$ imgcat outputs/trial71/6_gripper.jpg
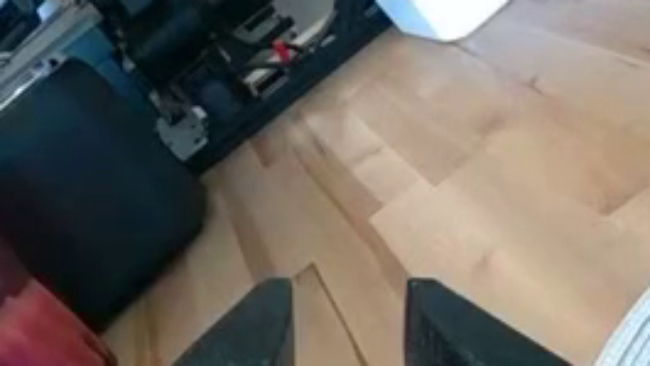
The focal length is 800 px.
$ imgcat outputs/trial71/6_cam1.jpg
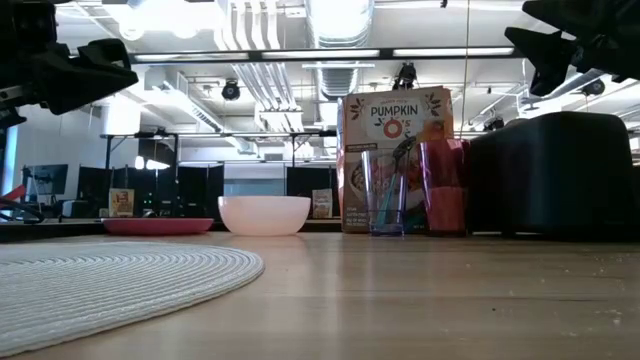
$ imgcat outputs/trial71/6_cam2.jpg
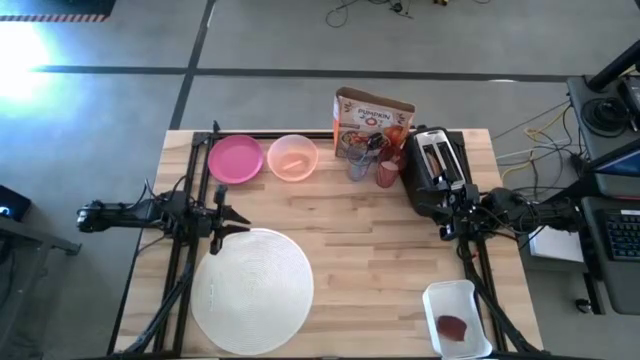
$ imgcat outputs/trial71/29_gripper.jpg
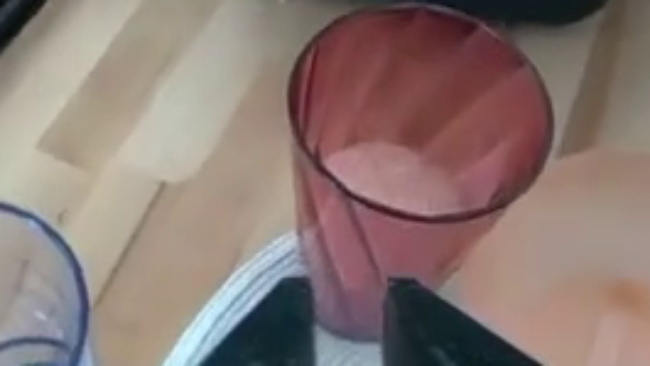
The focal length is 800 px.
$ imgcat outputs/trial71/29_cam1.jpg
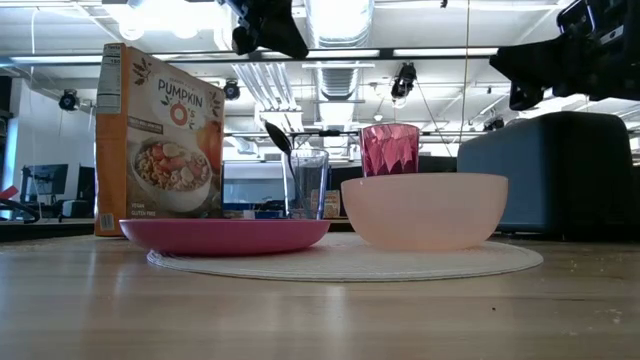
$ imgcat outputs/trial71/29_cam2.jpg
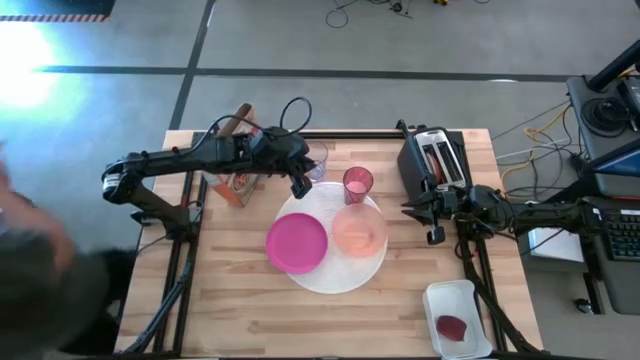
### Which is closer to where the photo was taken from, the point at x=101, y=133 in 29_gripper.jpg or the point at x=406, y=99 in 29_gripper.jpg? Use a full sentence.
Of the point at x=101, y=133 in 29_gripper.jpg and the point at x=406, y=99 in 29_gripper.jpg, the shallower in depth is the point at x=406, y=99 in 29_gripper.jpg.

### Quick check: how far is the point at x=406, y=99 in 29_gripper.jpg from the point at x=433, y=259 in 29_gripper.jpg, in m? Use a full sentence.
The real-world distance between the point at x=406, y=99 in 29_gripper.jpg and the point at x=433, y=259 in 29_gripper.jpg is approximately 0.072 metres.

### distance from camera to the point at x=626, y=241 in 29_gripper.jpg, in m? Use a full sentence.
The range from the camera to the point at x=626, y=241 in 29_gripper.jpg is 0.417 metres.

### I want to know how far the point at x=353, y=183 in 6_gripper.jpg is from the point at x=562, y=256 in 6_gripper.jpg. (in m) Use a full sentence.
The point at x=353, y=183 in 6_gripper.jpg and the point at x=562, y=256 in 6_gripper.jpg sit about 0.206 metres from each other.

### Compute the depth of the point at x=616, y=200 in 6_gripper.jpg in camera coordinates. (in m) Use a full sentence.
Along the camera's viewing axis, the point at x=616, y=200 in 6_gripper.jpg is 0.389 metres out.

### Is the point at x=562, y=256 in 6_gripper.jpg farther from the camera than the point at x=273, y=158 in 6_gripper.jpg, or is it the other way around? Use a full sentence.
Comparing the point at x=562, y=256 in 6_gripper.jpg with the point at x=273, y=158 in 6_gripper.jpg, the object at greater depth is the point at x=273, y=158 in 6_gripper.jpg.

